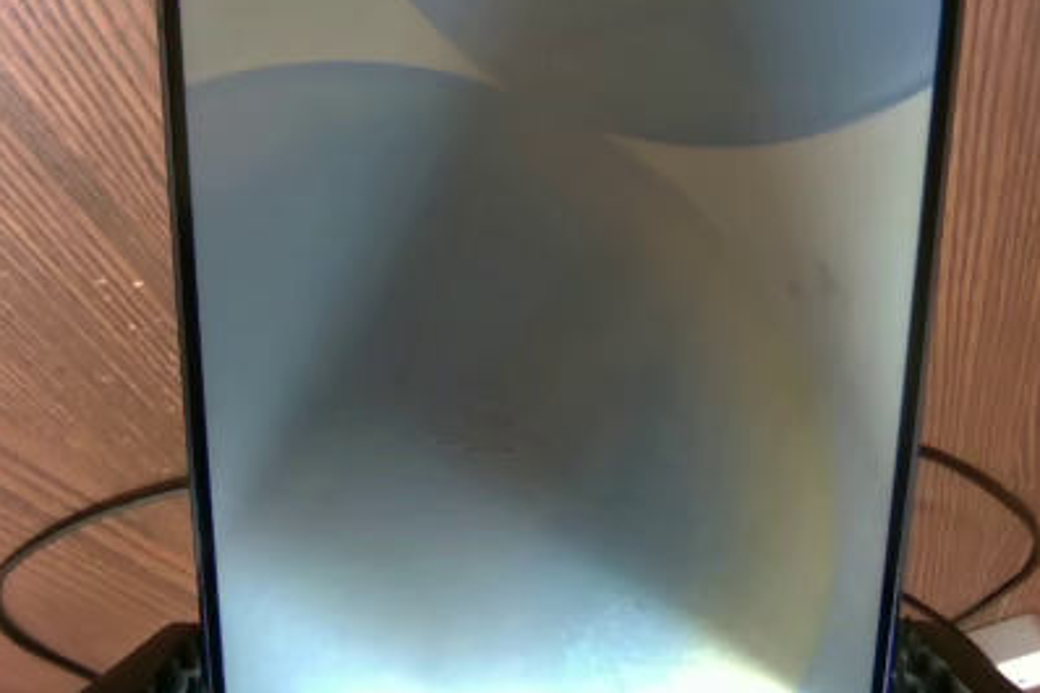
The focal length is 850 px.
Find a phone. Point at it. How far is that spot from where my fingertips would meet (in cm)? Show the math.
Where the fingertips would meet: pixel (514, 676), depth ≈ 9.5 cm
Phone: pixel (476, 526), depth ≈ 8.3 cm
Ahead = object depth - fingertip depth = 8.3 - 9.5 = -1.2 cm
Right of the fingertips ≈ -0.4 cm
Down from the fingertips ≈ -1.9 cm
Distance = sqrt(ahead^2 + right^2 + down^2) = sqrt((-1.2)^2 + (-0.4)^2 + (-1.9)^2) = 2.3 cm
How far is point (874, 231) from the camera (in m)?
0.069
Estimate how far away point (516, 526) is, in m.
0.083
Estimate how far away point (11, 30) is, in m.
0.200
